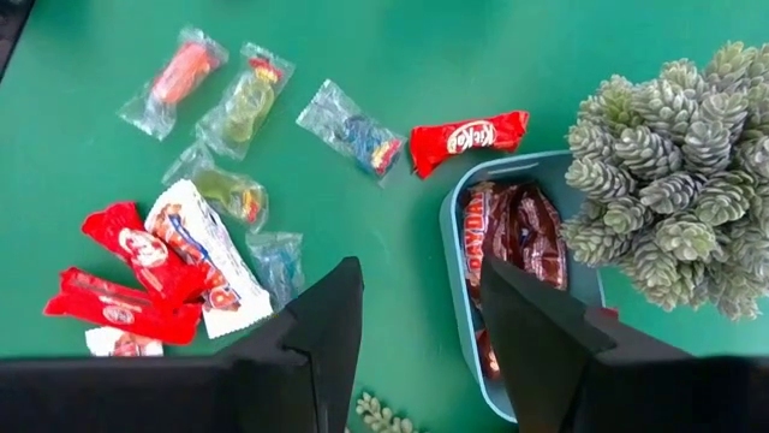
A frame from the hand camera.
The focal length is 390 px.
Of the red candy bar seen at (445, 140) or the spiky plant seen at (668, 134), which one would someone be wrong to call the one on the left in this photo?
The spiky plant.
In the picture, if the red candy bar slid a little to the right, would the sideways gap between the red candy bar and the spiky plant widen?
No.
